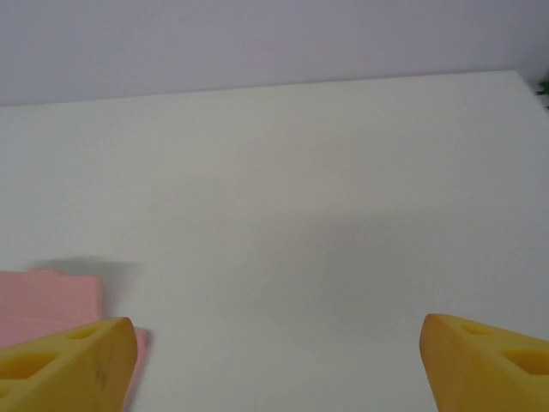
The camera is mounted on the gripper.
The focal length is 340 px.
Which is the closer of the two, the spot at pixel (447, 269) or the spot at pixel (185, 130)?

The spot at pixel (447, 269).

Need depth of the spot at pixel (198, 160) from the camera.

Approx. 362 mm.

What distance separates the spot at pixel (298, 183) from the camera?

Approx. 330 mm.

